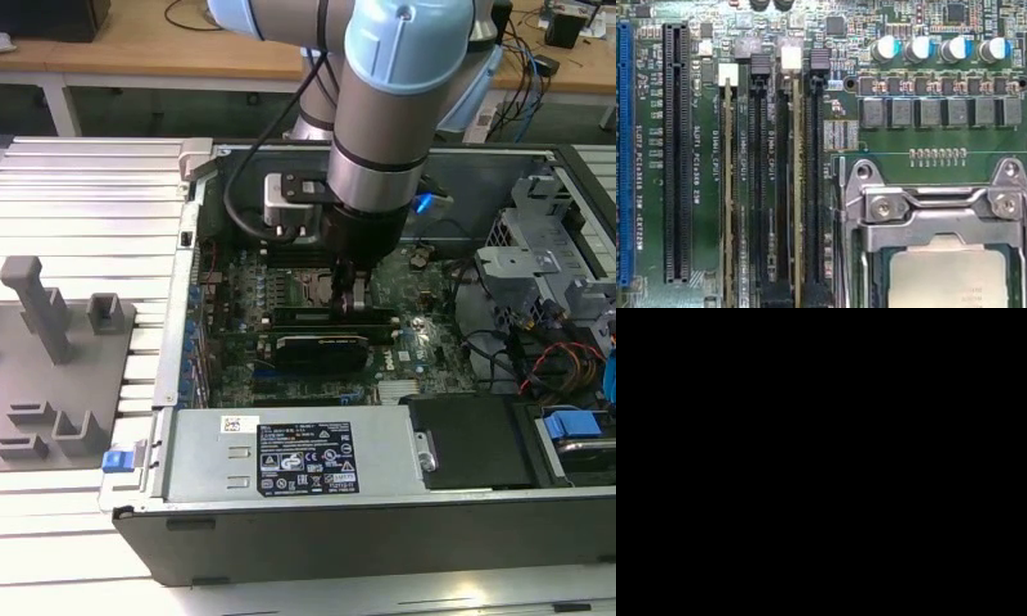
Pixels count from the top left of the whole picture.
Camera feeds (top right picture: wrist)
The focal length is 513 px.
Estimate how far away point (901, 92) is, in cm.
18.9
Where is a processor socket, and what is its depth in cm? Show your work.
Location: (946, 289)
Edges: (889, 298), (1007, 294)
Apparent size = √((1007 - 889)² + (298 - 294)²) = 118 px
Actual size ≈ 4.3 cm
Distance from the camera = focal length · actual size / apparent size = 513 · 4.3 / 118 = 18.7 cm
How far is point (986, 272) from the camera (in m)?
0.183
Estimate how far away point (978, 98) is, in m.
0.190
